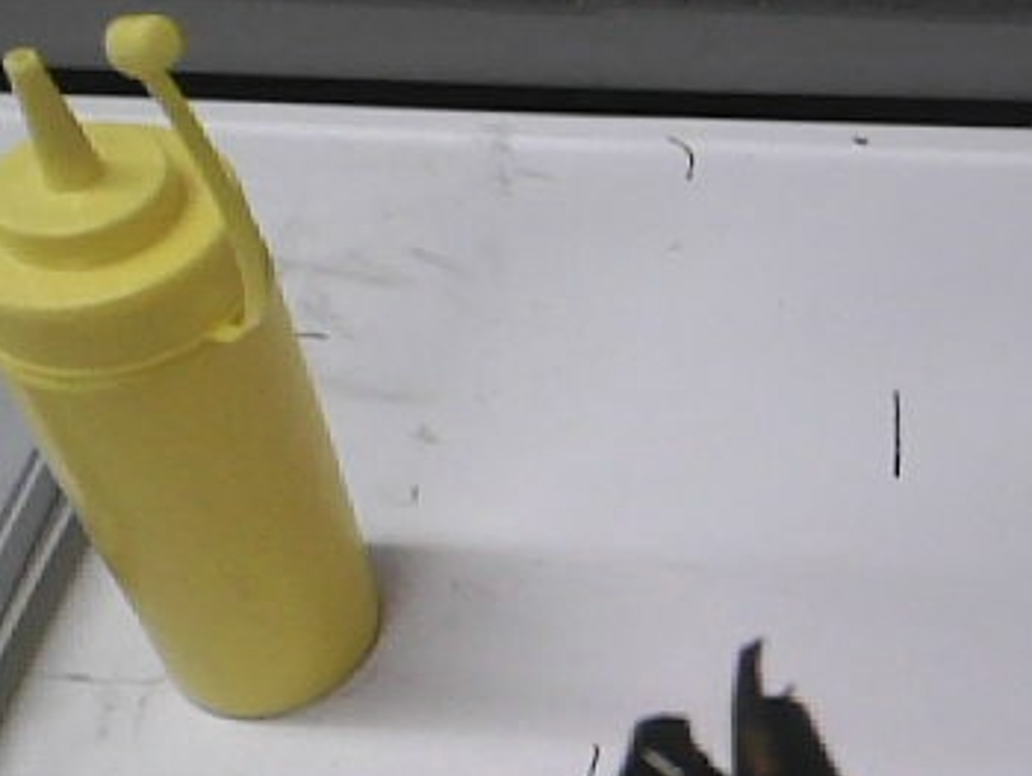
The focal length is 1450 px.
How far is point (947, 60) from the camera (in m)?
0.565
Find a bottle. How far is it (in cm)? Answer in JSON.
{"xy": [107, 255], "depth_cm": 29.2}
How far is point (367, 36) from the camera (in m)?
0.575
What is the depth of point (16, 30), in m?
0.585
